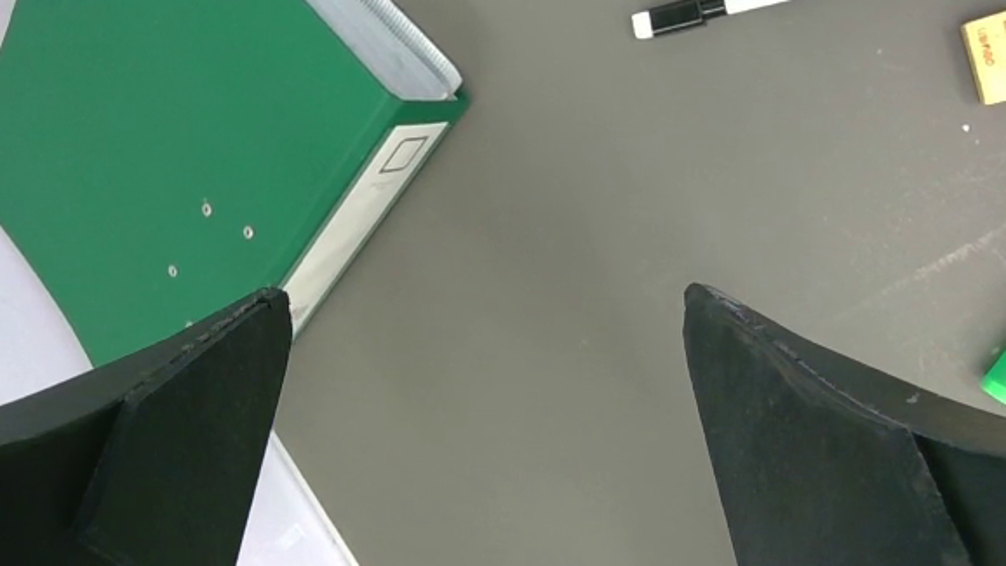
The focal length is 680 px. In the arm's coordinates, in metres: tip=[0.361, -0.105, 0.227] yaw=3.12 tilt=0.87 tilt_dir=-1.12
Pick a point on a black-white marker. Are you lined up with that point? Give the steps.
Black-white marker: at (691, 13)
Spot straight below the gripper: (693, 207)
Offset right in the picture ≈ -0.001 m
Offset up in the picture ≈ 0.090 m
Picture right, in the arm's axes = (cos(yaw), sin(yaw)) = (cos(3.12), sin(3.12)) = (-1.000, 0.022)
Picture up, in the arm's axes = (-sin(yaw), cos(yaw)) = (-0.022, -1.000)
Move = offset right * picture right + offset up * picture up = -0.001 * (-1.000, 0.022) + 0.090 * (-0.022, -1.000) = (-0.001, -0.090) m
New position = tip + move = (0.361, -0.105) + (-0.001, -0.090) = (0.360, -0.195) m
Length of the move = sqrt((-0.001)^2 + (-0.090)^2) = 0.090 m
Lined up (within 0.02 m)? 0.090 >= 0.02, so no
